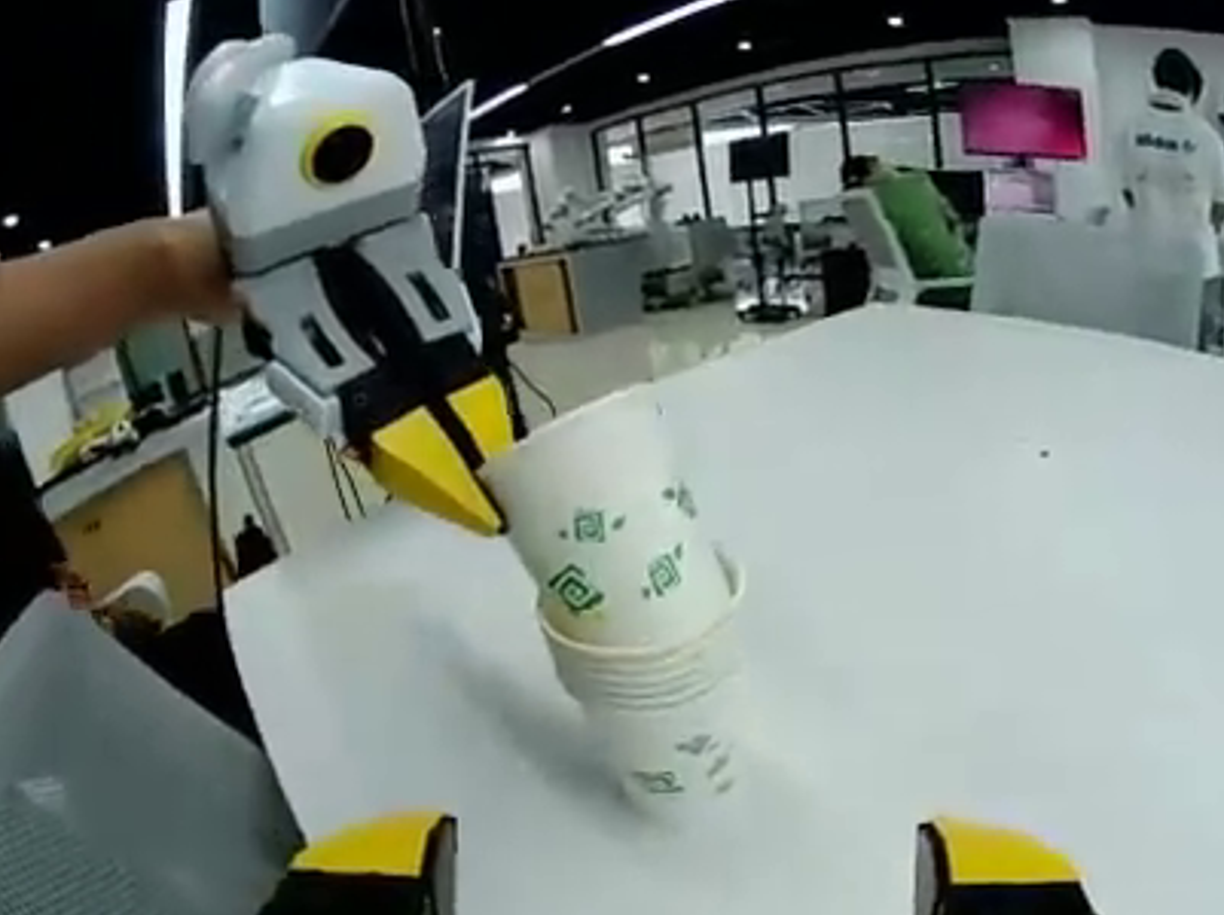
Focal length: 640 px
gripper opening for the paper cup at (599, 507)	0.056 meters
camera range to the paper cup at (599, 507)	0.188 meters
